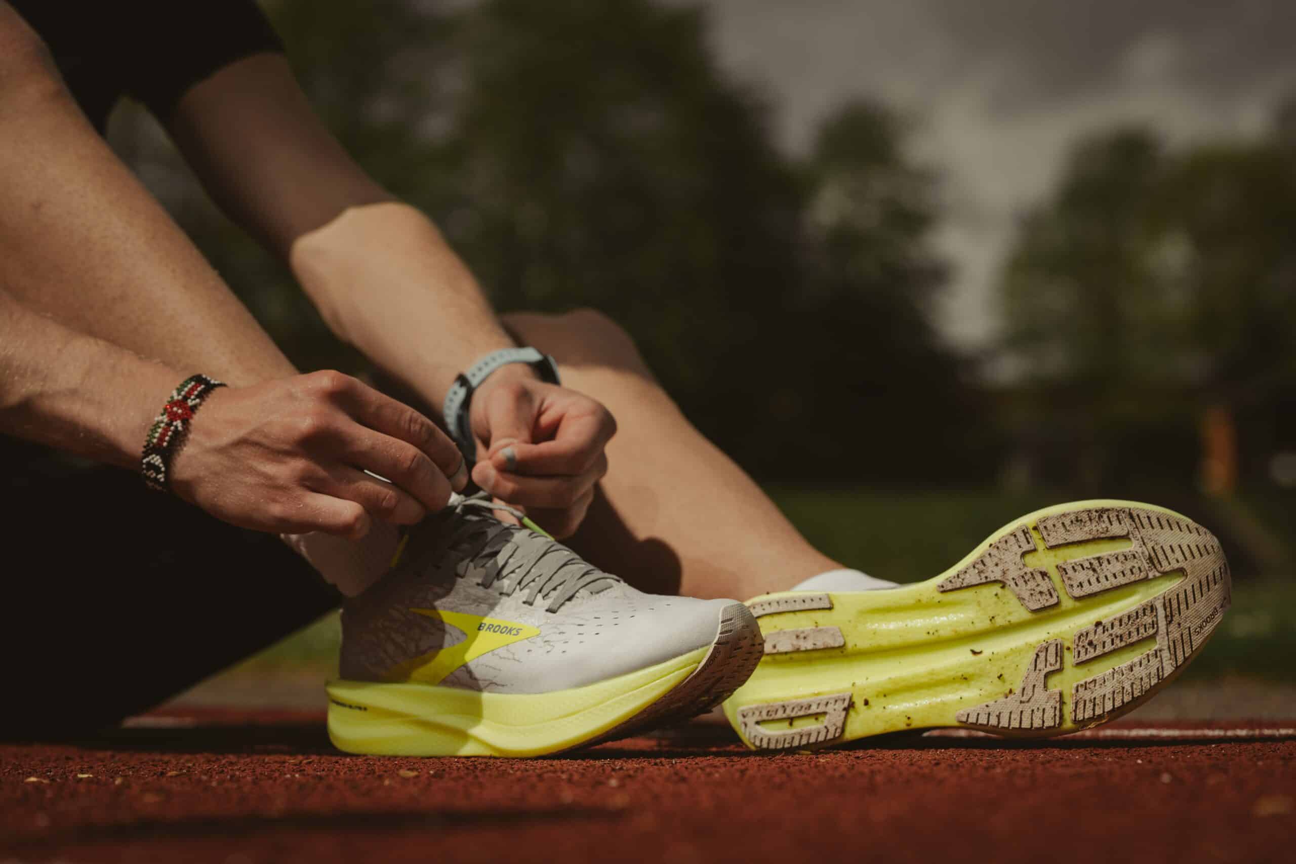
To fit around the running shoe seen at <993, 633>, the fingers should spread 123 mm.
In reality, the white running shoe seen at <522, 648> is 124 mm wide.
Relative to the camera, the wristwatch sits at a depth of 977 mm.
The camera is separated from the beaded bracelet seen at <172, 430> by 853 mm.
